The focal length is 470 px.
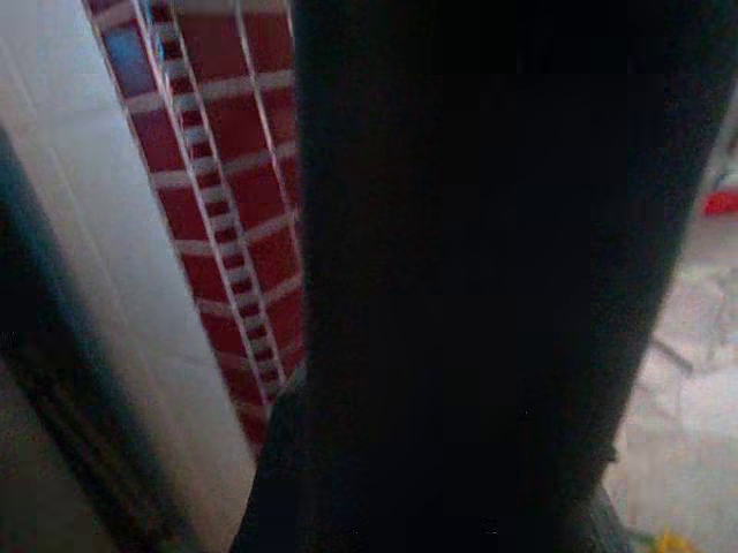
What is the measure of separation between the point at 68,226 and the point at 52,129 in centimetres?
12.0

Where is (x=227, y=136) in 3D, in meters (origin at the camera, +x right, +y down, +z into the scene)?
(-0.085, -0.081, 0.284)

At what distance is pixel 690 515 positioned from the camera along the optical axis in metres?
0.92

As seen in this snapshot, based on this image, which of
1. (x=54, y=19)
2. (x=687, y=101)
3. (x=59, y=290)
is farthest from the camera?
(x=59, y=290)

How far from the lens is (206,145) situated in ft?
0.90

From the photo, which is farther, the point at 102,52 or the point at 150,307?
the point at 150,307

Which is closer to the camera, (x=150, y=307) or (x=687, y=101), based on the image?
(x=687, y=101)

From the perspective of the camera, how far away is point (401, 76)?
0.06 m

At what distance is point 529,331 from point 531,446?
18mm

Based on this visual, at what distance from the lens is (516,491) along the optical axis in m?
0.07

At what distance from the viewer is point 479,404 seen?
0.213ft

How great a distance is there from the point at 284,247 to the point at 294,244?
10 mm

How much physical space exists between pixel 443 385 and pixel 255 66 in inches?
11.21

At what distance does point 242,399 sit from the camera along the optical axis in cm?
36.4

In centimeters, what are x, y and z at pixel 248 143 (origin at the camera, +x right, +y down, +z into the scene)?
(-7.5, -8.0, 29.6)

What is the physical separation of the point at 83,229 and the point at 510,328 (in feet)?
1.58

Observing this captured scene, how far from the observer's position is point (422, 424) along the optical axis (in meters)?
0.07

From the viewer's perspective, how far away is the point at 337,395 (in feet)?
0.20

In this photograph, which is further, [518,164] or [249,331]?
[249,331]

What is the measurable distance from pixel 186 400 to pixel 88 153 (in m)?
0.25

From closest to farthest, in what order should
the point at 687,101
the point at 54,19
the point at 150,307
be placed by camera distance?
the point at 687,101
the point at 54,19
the point at 150,307

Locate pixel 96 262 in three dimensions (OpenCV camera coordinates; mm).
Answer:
(-270, -7, 465)

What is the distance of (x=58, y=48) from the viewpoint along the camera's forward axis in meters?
0.31
